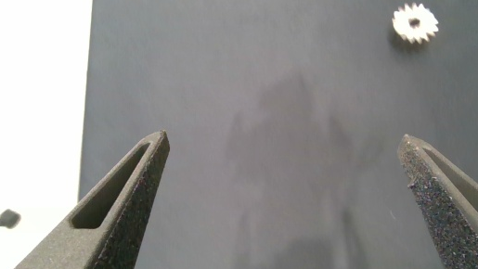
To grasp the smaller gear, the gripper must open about 4.5 cm.
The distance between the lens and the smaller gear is 31.6 cm.
